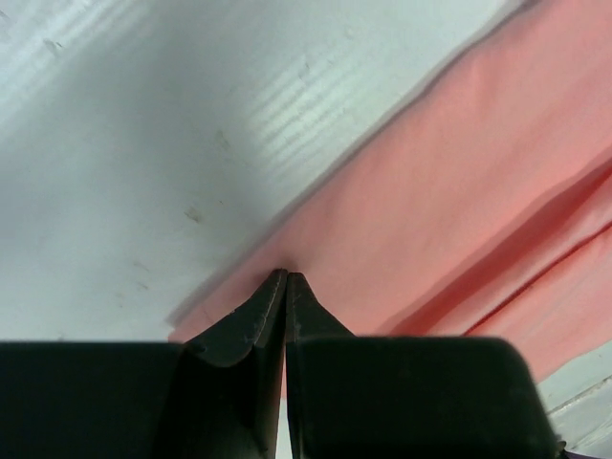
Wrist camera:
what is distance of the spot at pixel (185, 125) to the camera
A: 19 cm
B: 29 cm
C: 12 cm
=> C
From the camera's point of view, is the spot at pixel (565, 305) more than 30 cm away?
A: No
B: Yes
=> A
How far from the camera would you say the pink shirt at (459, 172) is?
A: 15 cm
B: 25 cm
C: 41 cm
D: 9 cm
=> A
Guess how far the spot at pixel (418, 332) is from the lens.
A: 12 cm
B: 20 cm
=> B
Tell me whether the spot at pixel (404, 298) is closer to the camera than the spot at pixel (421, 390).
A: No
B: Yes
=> A
